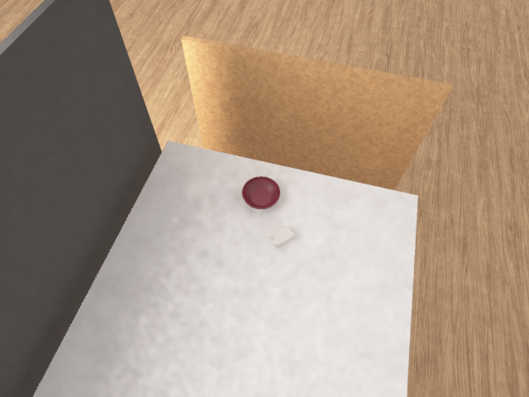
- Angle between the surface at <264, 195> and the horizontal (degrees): 0 deg
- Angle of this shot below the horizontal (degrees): 58 deg
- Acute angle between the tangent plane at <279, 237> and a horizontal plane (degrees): 1 deg
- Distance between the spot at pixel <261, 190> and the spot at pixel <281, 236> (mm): 179mm
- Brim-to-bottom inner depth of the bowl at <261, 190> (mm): 27mm
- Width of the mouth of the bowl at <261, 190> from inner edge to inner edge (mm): 110mm
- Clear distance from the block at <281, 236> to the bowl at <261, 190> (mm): 74mm
